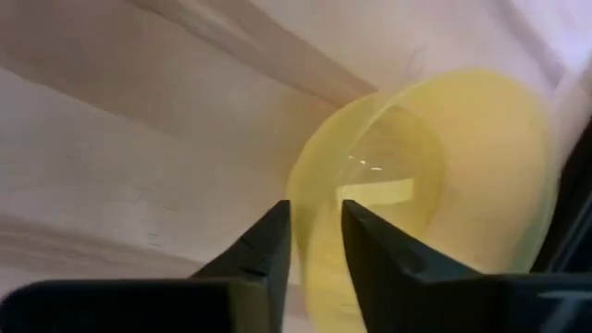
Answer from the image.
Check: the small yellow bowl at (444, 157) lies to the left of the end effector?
no

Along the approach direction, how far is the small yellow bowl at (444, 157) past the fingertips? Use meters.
The small yellow bowl at (444, 157): 0.059 m.

